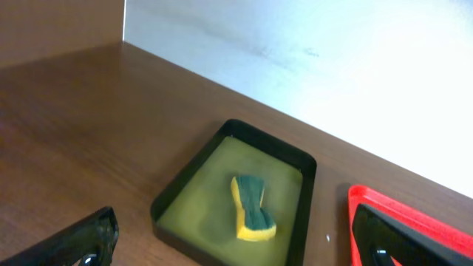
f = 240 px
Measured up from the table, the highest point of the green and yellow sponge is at 3 cm.
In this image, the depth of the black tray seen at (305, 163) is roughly 46 cm.
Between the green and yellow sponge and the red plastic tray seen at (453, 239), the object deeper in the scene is the red plastic tray.
